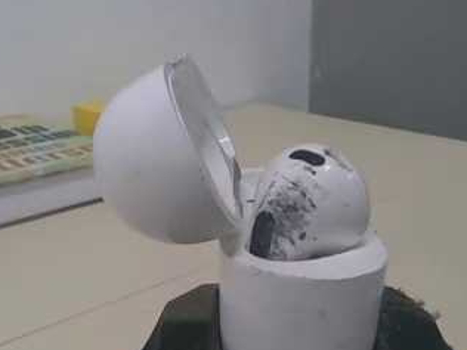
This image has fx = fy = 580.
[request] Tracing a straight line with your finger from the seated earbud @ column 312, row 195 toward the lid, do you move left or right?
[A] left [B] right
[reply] [A]
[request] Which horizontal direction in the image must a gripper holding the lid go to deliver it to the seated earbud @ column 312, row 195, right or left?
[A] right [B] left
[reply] [A]
